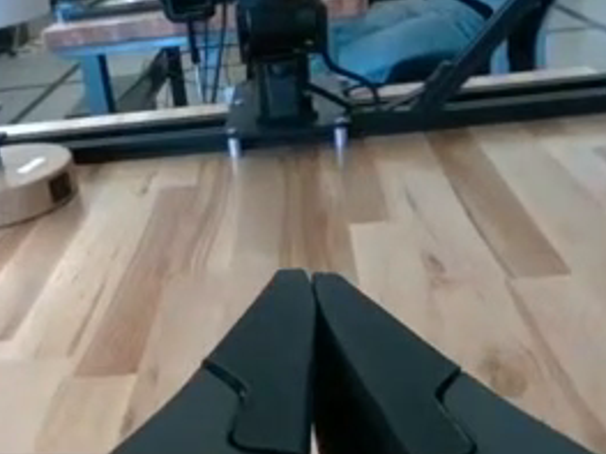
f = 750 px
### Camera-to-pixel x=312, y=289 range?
About 0.101 m

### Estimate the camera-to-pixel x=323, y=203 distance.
About 0.622 m

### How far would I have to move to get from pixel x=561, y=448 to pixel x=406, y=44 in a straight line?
About 2.353 m

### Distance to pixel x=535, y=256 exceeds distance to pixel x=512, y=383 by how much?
About 0.115 m

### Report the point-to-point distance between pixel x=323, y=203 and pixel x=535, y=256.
About 0.182 m

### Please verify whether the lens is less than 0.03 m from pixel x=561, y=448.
No

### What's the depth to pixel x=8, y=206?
About 0.640 m

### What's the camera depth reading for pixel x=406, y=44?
About 2.324 m

